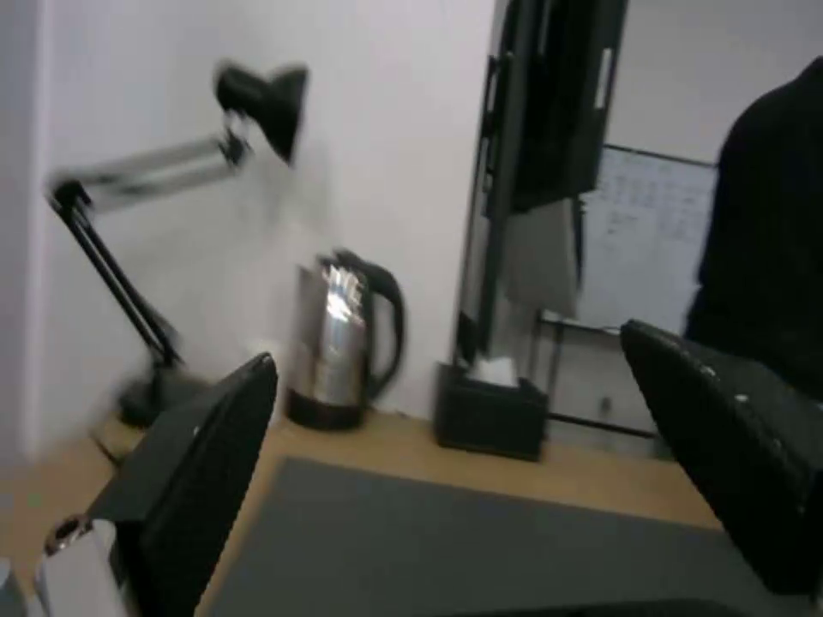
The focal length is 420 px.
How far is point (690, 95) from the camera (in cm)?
250.3
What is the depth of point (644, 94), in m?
2.537
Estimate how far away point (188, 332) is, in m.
0.892
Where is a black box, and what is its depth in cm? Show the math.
Location: (481, 416)
Opposite edges: (435, 403), (545, 421)
Size in pixels = √((545 - 435)² + (421 - 403)²) = 111 px
True size ≈ 20.0 cm
Depth = focal length · true size / size in pixels = 420 · 20.0 / 111 = 75.7 cm
